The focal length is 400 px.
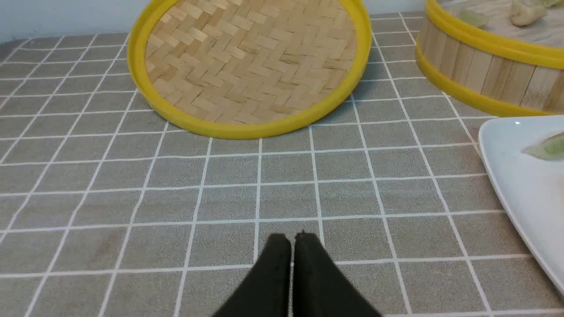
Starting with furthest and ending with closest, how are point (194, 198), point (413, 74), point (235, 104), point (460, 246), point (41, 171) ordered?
point (413, 74), point (235, 104), point (41, 171), point (194, 198), point (460, 246)

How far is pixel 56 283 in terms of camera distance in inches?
10.48

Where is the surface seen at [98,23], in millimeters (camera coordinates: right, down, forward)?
(-264, -201, 572)

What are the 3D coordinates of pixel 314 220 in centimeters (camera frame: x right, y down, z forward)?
(2.3, 4.2, 29.7)

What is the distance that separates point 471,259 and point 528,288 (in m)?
0.036

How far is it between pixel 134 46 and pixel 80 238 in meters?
0.233

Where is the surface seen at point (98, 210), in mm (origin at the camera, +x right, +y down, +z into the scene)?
(-145, 37, 314)

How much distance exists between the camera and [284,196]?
1.039 ft

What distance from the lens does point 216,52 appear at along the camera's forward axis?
45.3cm

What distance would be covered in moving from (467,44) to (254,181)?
0.775 ft

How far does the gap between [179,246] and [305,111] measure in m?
0.173

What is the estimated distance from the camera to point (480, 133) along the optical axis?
322 millimetres

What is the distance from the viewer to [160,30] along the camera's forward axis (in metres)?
0.459

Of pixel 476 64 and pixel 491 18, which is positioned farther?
pixel 491 18

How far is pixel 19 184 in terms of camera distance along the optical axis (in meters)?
0.340

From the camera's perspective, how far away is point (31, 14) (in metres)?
0.559

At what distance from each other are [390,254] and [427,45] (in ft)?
0.850

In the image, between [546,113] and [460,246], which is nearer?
[460,246]

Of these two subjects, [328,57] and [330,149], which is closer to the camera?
[330,149]

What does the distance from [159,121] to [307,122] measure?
0.491 feet

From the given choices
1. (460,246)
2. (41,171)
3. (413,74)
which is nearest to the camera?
(460,246)

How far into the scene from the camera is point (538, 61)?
33.6 centimetres

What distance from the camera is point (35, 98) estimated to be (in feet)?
1.459
